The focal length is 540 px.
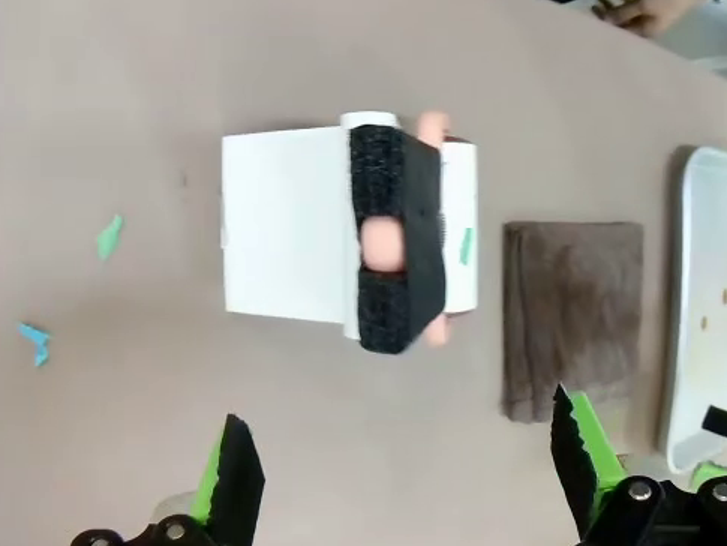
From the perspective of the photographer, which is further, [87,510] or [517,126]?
[517,126]

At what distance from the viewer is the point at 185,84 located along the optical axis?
294 mm

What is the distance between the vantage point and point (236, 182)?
0.304 m

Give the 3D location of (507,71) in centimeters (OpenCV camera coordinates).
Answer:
(11.1, -15.8, 39.2)

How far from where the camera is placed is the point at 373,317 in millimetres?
190

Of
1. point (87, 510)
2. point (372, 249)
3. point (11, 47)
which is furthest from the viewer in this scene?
point (87, 510)

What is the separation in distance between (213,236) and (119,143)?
78 mm

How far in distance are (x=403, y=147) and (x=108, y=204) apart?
0.608 ft

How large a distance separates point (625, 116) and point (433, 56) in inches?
8.69

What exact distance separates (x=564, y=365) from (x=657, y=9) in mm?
408

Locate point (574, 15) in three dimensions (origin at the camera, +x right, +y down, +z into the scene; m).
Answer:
(0.185, -0.231, 0.420)

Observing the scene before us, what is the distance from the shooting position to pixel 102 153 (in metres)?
0.278

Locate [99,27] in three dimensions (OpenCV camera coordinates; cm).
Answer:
(-15.5, -14.1, 26.7)

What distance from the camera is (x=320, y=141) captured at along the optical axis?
27.6cm

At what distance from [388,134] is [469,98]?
0.224 meters

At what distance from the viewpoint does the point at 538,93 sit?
40.7cm

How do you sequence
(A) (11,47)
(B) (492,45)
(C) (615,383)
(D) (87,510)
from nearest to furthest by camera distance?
(A) (11,47), (D) (87,510), (B) (492,45), (C) (615,383)

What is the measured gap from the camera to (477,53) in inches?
14.90

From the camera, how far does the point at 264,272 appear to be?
0.299 meters

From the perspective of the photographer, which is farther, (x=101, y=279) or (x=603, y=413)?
(x=603, y=413)

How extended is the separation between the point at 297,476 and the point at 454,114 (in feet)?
0.908

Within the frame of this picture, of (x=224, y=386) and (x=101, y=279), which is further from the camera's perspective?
(x=224, y=386)

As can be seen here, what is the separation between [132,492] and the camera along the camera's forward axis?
0.987ft
